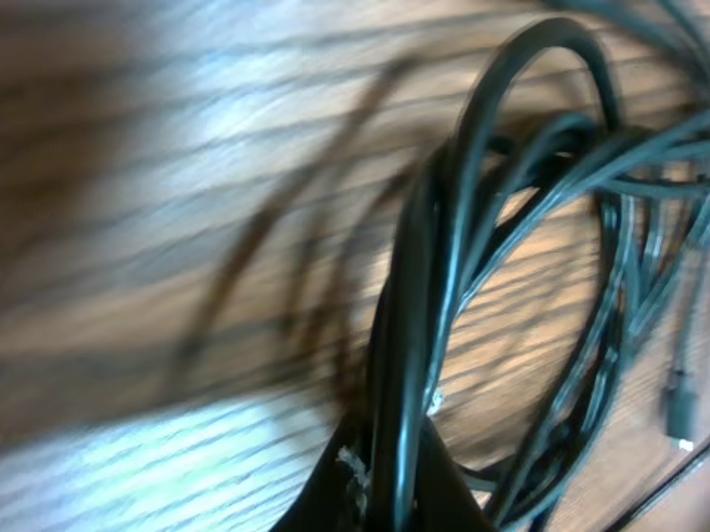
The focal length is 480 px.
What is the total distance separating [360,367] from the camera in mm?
109

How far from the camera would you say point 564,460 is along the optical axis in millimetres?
168

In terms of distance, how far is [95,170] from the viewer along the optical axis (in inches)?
2.79

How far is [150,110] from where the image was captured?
7.1 cm

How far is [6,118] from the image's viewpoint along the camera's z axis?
6.4cm

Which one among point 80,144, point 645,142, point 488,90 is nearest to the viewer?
point 80,144

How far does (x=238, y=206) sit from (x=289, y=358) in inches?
1.32

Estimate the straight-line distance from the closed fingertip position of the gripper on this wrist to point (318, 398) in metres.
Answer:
0.020

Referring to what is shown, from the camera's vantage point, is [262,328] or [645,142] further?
[645,142]

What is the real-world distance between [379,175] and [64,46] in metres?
0.052

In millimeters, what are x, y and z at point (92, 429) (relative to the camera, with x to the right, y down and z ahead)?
(-44, 28, 85)

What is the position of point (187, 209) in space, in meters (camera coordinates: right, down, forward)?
(-0.026, -0.009, 0.079)

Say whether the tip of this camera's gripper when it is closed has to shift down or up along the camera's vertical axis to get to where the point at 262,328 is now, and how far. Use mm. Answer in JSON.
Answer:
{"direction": "up", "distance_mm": 22}

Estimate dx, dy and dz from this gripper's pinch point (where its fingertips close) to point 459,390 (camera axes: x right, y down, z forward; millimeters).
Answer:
(21, 1, 36)

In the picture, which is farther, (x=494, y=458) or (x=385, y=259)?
(x=494, y=458)

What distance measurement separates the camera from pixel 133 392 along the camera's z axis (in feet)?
0.282

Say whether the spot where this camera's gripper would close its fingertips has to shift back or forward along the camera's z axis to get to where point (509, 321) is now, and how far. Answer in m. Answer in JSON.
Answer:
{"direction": "forward", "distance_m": 0.036}

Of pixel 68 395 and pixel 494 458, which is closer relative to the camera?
pixel 68 395

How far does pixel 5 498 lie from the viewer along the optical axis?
0.269 ft

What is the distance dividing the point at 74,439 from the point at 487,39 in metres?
0.104

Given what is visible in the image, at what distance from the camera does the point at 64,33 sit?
0.064 metres

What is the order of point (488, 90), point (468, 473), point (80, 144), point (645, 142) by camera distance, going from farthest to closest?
point (468, 473), point (645, 142), point (488, 90), point (80, 144)

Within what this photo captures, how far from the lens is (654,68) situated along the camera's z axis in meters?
0.122

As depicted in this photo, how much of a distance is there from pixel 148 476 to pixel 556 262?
0.363 ft

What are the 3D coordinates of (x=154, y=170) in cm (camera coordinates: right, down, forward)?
(-3.0, -1.4, 7.4)

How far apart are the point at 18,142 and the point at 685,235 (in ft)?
0.635
